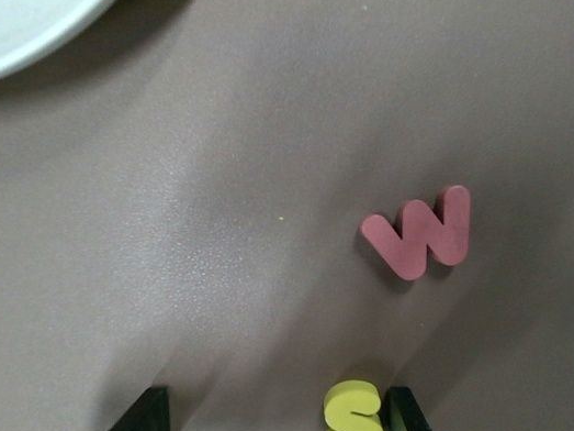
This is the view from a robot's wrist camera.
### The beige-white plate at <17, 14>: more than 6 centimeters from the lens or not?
yes

